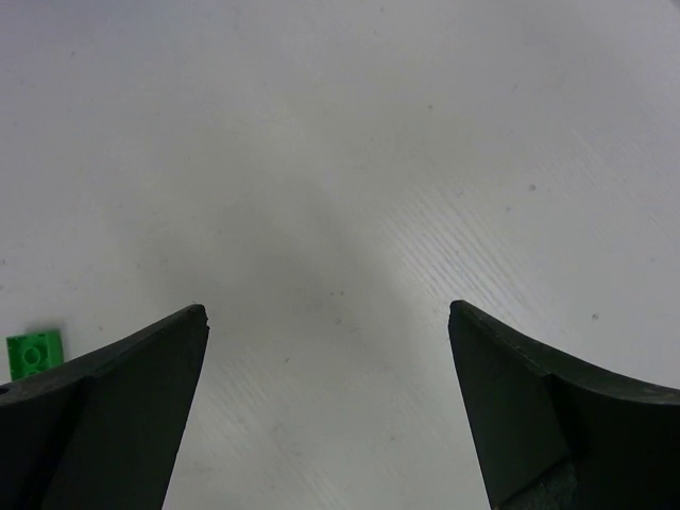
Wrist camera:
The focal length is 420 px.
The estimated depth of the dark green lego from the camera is thirty centimetres.
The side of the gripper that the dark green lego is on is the left.
